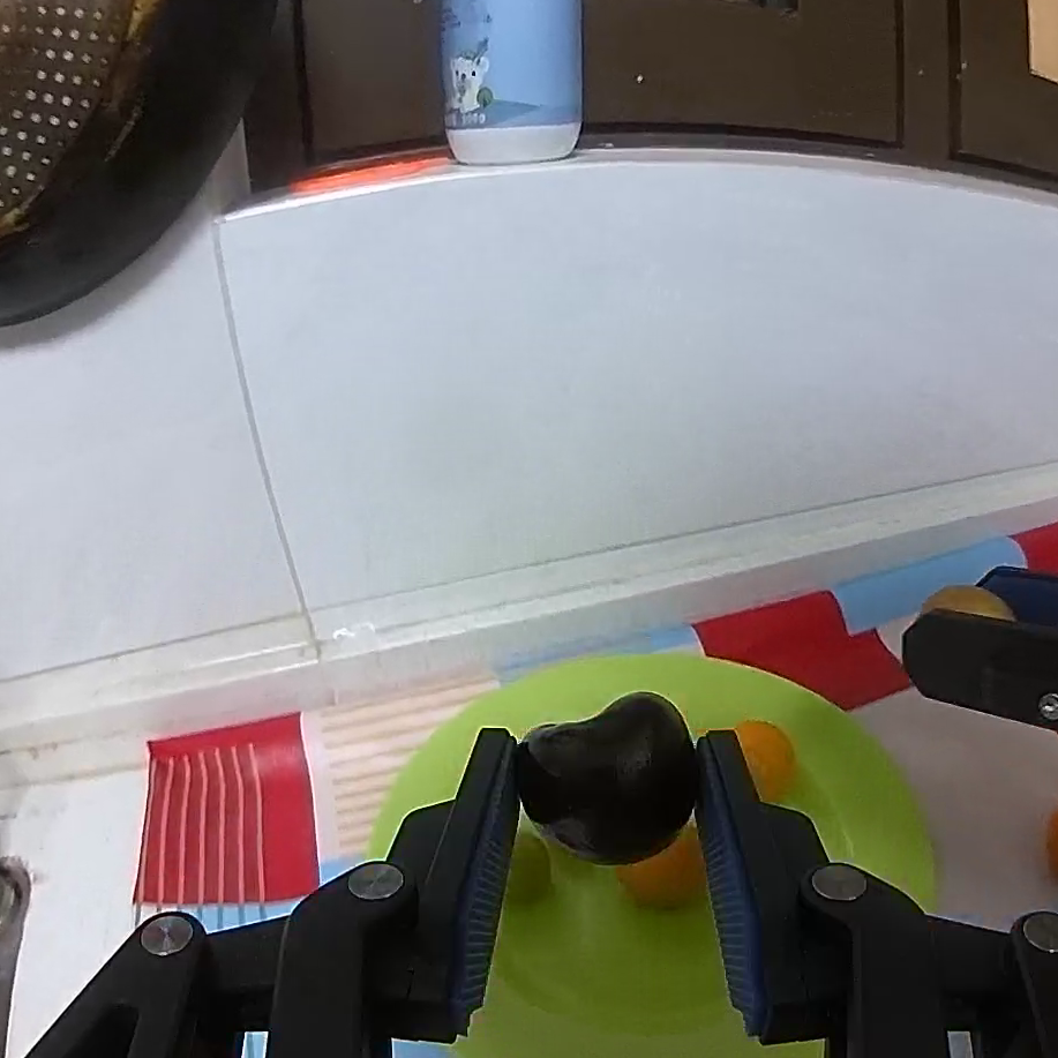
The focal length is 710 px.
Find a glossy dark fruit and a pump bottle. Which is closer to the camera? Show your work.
Glossy dark fruit: at (609, 786), depth ≈ 10.6 cm
Pump bottle: at (514, 19), depth ≈ 21.5 cm
Depths: 10.6 < 21.5
Closer: glossy dark fruit
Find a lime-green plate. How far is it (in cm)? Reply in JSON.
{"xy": [653, 1027], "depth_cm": 20.2}
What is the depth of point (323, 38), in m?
0.238
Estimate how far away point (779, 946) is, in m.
0.071
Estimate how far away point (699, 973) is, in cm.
22.1
